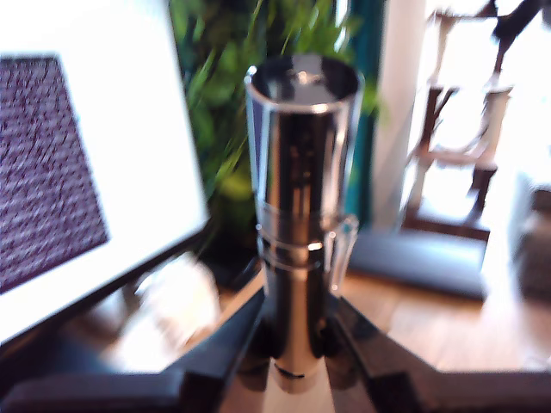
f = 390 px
Prompt: what depth is pixel column 159, row 172 at
Roughly is fine. Answer in a sentence.
Response: Judging by eye, pixel column 159, row 172 is 47 centimetres from the camera.

Prompt: what depth is the metallic laser pointer at column 298, row 214 at
Roughly is fine. Answer in a sentence.
Response: Judging by eye, the metallic laser pointer at column 298, row 214 is 7 centimetres from the camera.

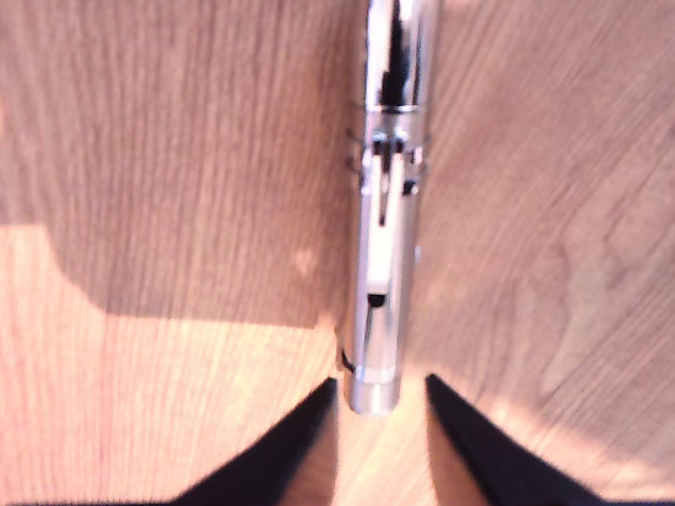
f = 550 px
Prompt: what depth is pixel column 295, row 204 at
Roughly is fine. Answer in a sentence.
Response: Judging by eye, pixel column 295, row 204 is 14 centimetres from the camera.

Prompt: what depth is pixel column 431, row 199 at
Roughly is fine. Answer in a sentence.
Response: Judging by eye, pixel column 431, row 199 is 14 centimetres from the camera.

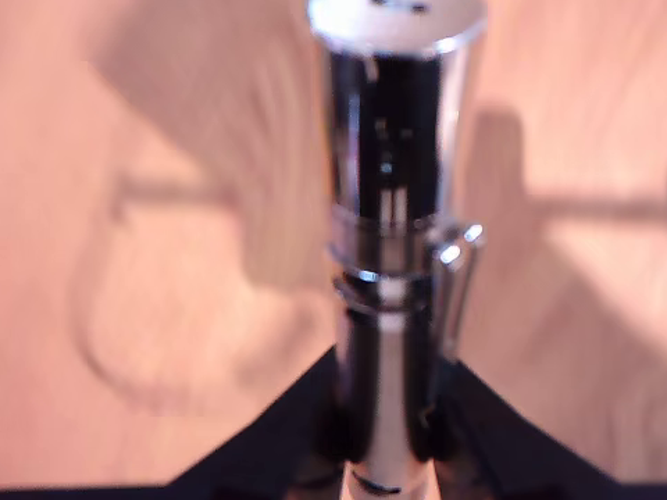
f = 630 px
Prompt: what depth is the table at column 35, row 160 at
Roughly is fine. Answer in a sentence.
Response: Judging by eye, the table at column 35, row 160 is 21 centimetres from the camera.

Prompt: what depth is pixel column 47, row 400 at
Roughly is fine. Answer in a sentence.
Response: Judging by eye, pixel column 47, row 400 is 25 centimetres from the camera.

